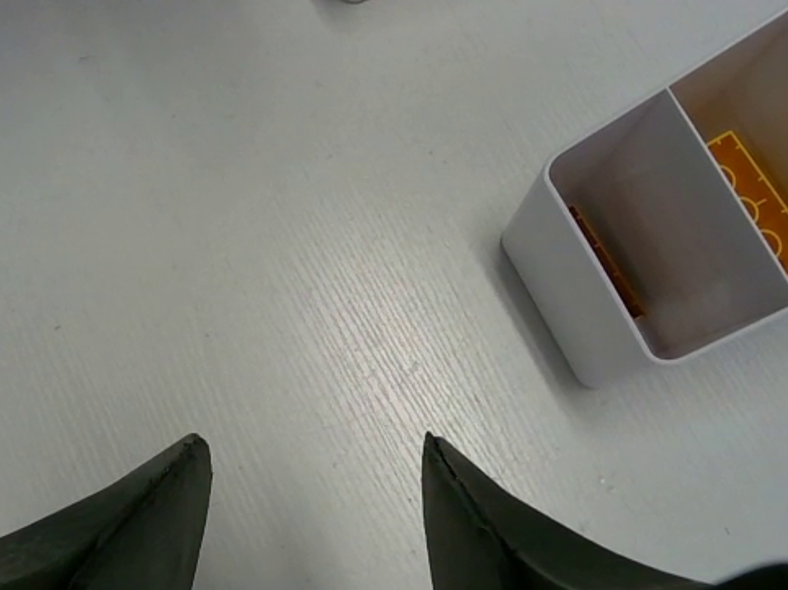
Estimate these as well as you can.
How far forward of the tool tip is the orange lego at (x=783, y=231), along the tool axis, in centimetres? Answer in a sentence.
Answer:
The approach-axis offset between the TCP and the orange lego at (x=783, y=231) is 12.8 centimetres.
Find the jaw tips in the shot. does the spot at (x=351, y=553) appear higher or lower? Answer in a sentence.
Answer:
The spot at (x=351, y=553) is lower in the shot.
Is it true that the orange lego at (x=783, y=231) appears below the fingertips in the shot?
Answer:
No.
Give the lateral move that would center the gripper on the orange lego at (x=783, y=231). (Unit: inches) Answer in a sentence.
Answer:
The TCP must translate sideways to align with the orange lego at (x=783, y=231), by 7.2 inches right.
